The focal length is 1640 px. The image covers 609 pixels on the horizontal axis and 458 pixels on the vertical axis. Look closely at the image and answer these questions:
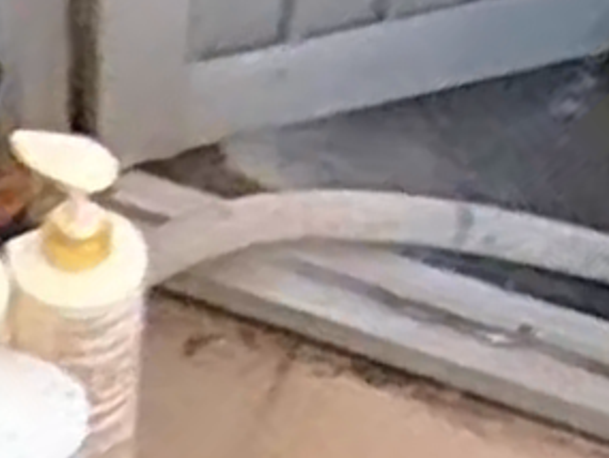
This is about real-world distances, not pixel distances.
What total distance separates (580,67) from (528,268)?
0.30 m

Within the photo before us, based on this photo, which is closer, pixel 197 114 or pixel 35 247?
pixel 35 247

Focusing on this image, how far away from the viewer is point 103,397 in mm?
905

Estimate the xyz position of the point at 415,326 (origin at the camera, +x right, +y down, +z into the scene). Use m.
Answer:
(0.075, 0.066, 1.124)

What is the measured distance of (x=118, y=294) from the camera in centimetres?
87.2

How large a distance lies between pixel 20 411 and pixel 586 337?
459 mm

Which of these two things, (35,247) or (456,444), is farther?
(456,444)

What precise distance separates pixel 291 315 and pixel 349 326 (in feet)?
0.13

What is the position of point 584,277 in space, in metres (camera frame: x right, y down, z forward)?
(0.193, 0.034, 1.163)

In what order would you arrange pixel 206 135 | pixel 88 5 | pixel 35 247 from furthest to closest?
pixel 206 135 > pixel 88 5 > pixel 35 247

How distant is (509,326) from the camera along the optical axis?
111.9 centimetres

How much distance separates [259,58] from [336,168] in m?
0.12

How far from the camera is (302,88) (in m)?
1.23

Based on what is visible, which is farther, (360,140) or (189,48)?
(360,140)

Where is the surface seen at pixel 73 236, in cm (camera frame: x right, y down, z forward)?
(-12.2, 0.4, 86.1)

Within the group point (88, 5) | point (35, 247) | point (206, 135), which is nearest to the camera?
point (35, 247)

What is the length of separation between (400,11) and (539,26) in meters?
0.13

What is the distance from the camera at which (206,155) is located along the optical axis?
124.1 cm

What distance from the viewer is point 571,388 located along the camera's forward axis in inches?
43.64

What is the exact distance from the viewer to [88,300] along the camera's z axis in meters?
0.87

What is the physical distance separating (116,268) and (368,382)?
0.29 metres

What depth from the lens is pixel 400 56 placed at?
4.120 ft

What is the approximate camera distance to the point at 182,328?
1.12m
